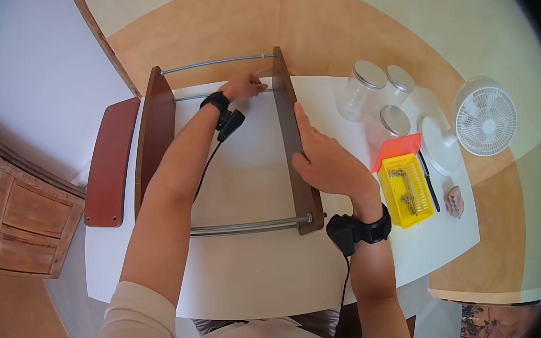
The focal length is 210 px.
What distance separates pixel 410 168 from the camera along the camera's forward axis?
17.11 inches

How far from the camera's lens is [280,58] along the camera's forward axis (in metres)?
0.386

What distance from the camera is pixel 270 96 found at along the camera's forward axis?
0.533 metres

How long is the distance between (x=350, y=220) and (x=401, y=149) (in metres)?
0.269

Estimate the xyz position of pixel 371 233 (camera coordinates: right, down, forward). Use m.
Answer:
(0.138, 0.086, 0.245)

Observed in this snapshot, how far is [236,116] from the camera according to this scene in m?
0.408

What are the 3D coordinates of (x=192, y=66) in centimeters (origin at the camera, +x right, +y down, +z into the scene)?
(-17.3, -23.6, 40.0)

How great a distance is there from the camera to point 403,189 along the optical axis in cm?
43.9

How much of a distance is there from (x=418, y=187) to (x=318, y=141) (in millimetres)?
346

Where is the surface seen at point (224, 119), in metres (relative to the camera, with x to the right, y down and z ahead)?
(-0.089, -0.098, 0.387)

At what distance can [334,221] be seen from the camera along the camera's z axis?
0.869 ft

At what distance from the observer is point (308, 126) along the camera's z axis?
29.2cm

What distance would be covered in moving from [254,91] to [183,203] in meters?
0.301

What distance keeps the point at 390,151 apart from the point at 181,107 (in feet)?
1.811

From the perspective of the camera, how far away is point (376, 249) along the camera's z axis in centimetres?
25.9

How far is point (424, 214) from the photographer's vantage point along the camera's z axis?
0.391 metres
